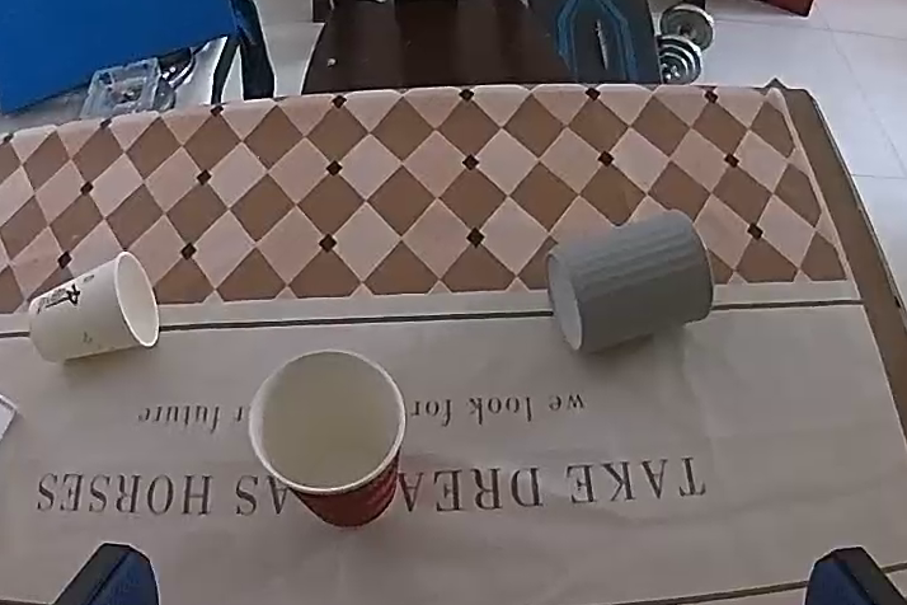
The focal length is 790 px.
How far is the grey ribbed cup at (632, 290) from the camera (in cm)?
55.1
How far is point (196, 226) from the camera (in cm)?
64.0
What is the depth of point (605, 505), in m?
0.517
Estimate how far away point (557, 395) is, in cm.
56.1
